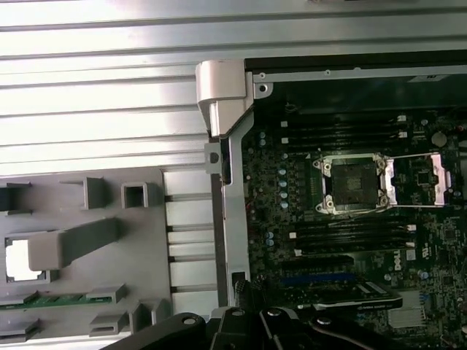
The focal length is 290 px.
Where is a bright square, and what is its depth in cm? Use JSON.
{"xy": [18, 258], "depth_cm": 35.3}
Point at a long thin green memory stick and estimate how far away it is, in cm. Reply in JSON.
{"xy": [58, 298], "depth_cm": 35.5}
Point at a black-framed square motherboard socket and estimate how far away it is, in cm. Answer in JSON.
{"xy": [350, 183], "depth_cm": 36.3}
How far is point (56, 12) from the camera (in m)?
0.38
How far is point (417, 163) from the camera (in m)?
0.37
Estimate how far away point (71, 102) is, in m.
0.38
